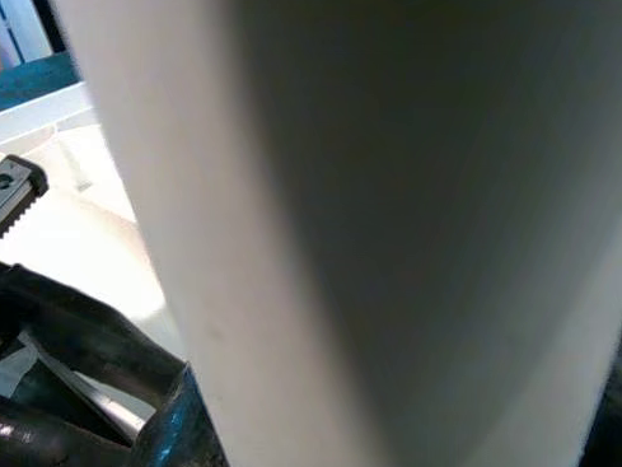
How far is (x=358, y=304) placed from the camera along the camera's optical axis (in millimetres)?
50

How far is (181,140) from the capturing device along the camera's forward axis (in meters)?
0.05

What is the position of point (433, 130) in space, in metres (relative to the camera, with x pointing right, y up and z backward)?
(0.010, 0.009, -0.043)

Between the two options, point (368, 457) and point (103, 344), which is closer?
point (368, 457)

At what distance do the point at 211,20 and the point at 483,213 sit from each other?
2.8 cm

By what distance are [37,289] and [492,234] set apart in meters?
0.14

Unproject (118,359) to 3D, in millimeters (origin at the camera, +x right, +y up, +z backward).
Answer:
(-51, -34, -138)

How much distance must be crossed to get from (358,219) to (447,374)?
0.02 meters

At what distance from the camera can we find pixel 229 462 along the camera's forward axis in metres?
0.06

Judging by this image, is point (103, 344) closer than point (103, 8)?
No

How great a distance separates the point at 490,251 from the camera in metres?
0.05

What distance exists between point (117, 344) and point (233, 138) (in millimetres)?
112

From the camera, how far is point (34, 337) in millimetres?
143

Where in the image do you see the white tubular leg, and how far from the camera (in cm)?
(425, 201), 4.6 cm

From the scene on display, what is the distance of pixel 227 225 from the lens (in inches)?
1.93

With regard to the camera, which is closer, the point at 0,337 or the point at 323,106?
the point at 323,106

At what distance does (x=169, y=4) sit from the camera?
1.61 inches

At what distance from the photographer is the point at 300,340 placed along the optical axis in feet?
0.17
